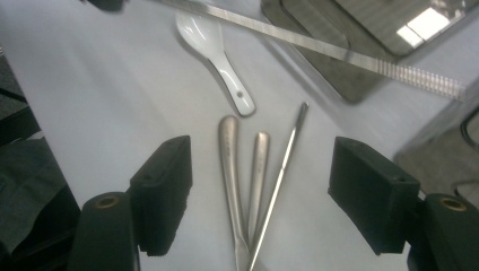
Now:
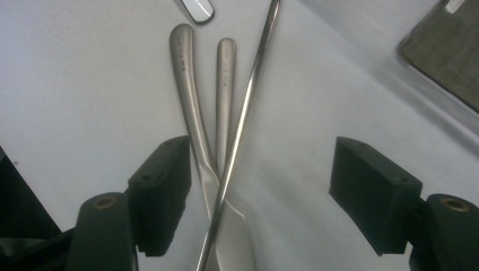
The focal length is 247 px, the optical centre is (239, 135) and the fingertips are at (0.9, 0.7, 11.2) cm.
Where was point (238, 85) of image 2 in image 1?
[269, 171]
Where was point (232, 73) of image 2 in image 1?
[265, 162]
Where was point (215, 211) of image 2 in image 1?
out of view
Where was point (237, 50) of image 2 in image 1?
[271, 142]
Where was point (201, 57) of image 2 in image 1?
[242, 144]
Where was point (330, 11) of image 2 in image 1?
[344, 120]
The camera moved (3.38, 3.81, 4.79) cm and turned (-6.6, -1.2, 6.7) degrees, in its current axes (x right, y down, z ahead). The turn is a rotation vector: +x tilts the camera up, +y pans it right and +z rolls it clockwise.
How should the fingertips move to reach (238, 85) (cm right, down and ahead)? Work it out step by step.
Match in image 1: (269, 171)
Lens distortion: small
Without the rotation = (269, 171) rotated by (6.6, 1.2, -6.7) degrees = (276, 138)
Parallax in y = 138 - 85 = 53 px
Pixels from centre = 138 - 135 = 3 px
Depth = (focal length * move down - pixels from centre * move ahead) / parallax = (247 * 3.81 - 3 * 4.79) / 53 = (941.07 - 14.37) / 53 = 926.7 / 53 = 17.5 cm
Right of the camera = (x - centre x) * depth / focal length = (238 - 239) * 17.5 / 247 = -0.1 cm
Down from the camera = (y - centre y) * depth / focal length = (85 - 135) * 17.5 / 247 = -3.5 cm
Offset = (right, down, depth) - fingertips = (-0.1, -3.5, 17.5) - (0.9, 0.7, 11.2) = (-1.0, -4.2, 6.3) cm
Between the fingers? no
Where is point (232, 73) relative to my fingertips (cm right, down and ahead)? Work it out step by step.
Match in image 1: (265, 162)
Lens distortion: small
Without the rotation = (265, 162) rotated by (6.6, 1.2, -6.7) degrees = (271, 130)
Parallax in y = 130 - 73 = 57 px
Pixels from centre = 130 - 135 = -5 px
Depth = (focal length * move down - pixels from centre * move ahead) / parallax = (247 * 3.81 - (-5) * 4.79) / 57 = (941.07 - (-23.95)) / 57 = 965.02 / 57 = 16.9 cm
Right of the camera = (x - centre x) * depth / focal length = (232 - 239) * 16.9 / 247 = -0.5 cm
Down from the camera = (y - centre y) * depth / focal length = (73 - 135) * 16.9 / 247 = -4.2 cm
Offset = (right, down, depth) - fingertips = (-0.5, -4.2, 16.9) - (0.9, 0.7, 11.2) = (-1.4, -4.9, 5.7) cm
Between the fingers? no
